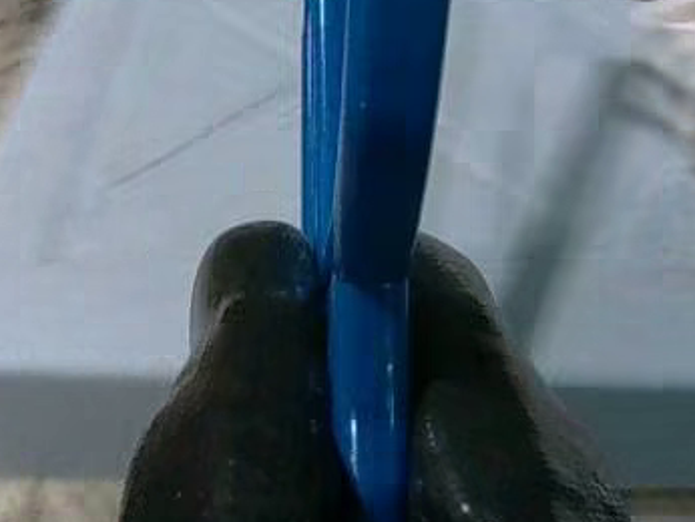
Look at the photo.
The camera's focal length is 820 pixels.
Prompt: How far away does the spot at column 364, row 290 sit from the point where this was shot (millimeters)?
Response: about 67 millimeters

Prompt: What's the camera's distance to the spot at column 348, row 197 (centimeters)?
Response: about 6.4 centimeters

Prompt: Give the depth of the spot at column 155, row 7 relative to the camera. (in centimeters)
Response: about 31.8 centimeters

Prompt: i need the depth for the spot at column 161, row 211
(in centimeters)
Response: about 22.6 centimeters

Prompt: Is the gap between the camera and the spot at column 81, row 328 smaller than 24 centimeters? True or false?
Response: true

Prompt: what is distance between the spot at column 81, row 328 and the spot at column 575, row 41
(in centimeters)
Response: about 20.5 centimeters

